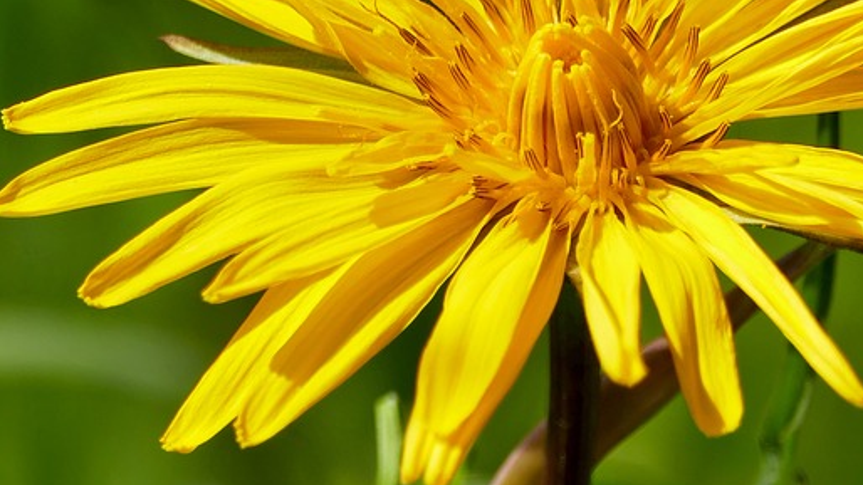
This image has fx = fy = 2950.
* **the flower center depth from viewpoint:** 137 millimetres.
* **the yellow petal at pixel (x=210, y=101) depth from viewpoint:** 131 millimetres.
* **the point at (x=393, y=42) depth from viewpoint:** 138 millimetres.
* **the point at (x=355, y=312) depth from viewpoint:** 123 millimetres.
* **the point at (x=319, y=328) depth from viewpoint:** 122 millimetres.
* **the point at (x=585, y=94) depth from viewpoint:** 137 millimetres.
